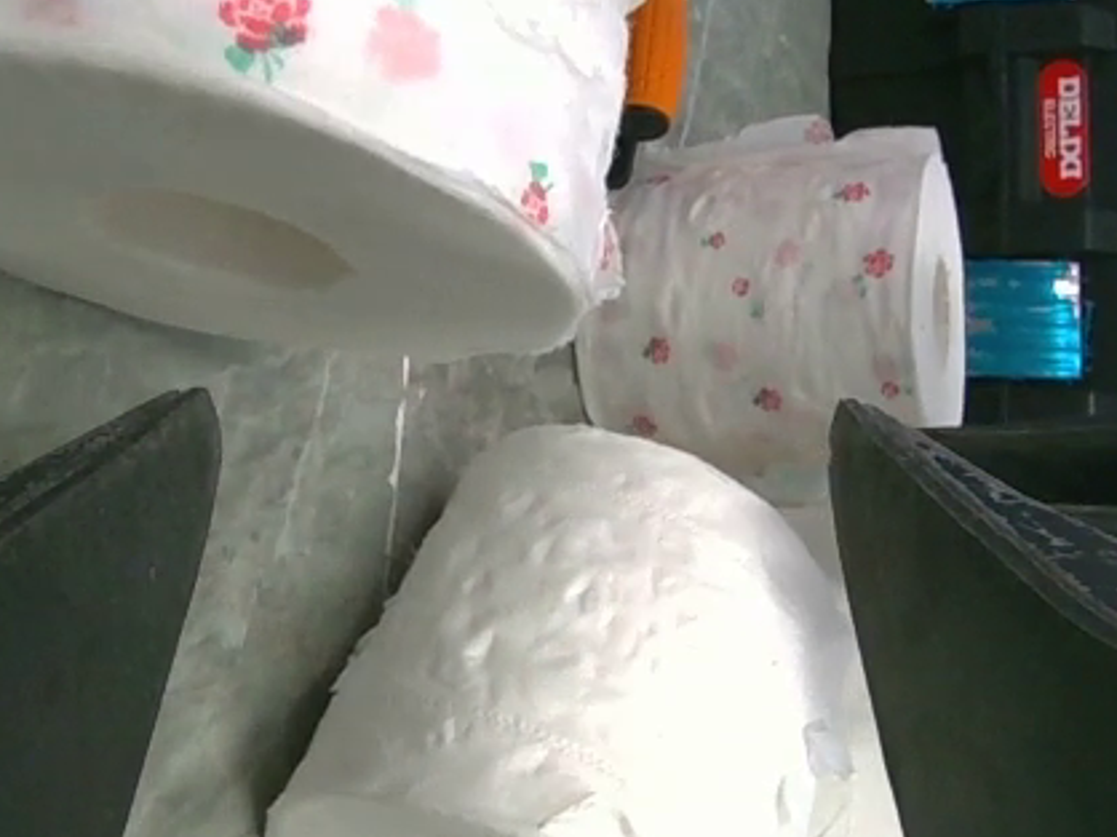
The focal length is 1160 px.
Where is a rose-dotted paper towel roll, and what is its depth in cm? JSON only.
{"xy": [784, 311], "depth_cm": 36.1}
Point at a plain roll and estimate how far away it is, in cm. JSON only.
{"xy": [573, 744], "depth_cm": 21.9}
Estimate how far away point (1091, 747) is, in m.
0.075
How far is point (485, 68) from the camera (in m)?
0.139
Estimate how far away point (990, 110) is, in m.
0.669
